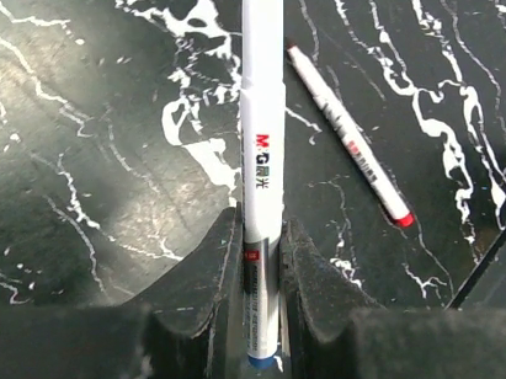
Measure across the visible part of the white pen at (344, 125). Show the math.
Physical size ≈ 13.1 cm
Endpoints: (289, 41), (408, 224)
Size in pixels = √((408 - 289)² + (224 - 41)²) = 218 px
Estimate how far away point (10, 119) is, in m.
0.187
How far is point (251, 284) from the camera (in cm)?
13.0
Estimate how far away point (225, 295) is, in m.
0.087
